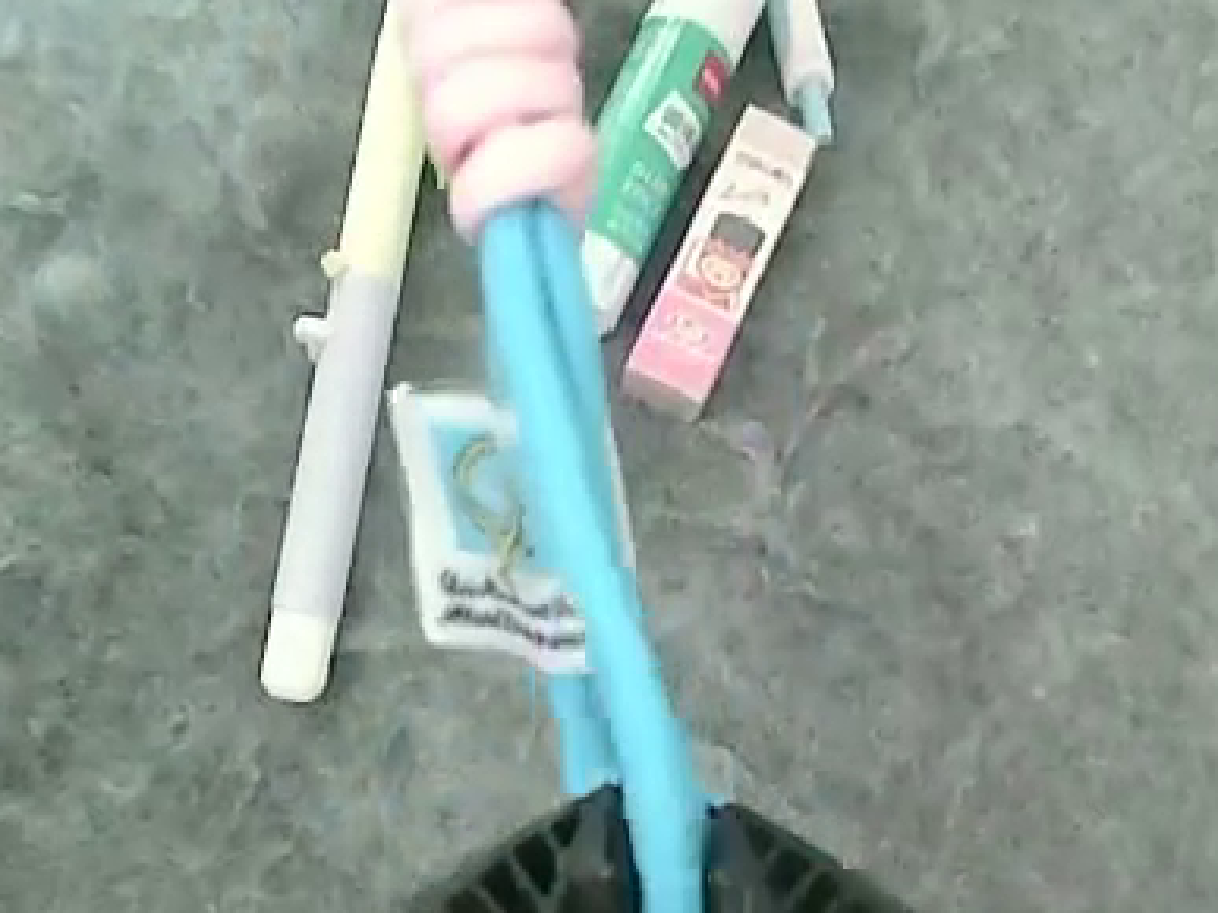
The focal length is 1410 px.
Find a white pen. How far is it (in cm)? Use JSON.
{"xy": [341, 335], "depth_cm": 26.4}
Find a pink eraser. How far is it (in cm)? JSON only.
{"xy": [719, 256], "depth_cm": 27.1}
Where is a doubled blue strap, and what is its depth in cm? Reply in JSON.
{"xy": [555, 429], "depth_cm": 13.4}
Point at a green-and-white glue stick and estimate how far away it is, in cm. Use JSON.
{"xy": [675, 83], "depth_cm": 27.3}
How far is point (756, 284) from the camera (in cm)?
28.4
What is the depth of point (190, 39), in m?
0.272
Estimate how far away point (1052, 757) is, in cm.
27.9
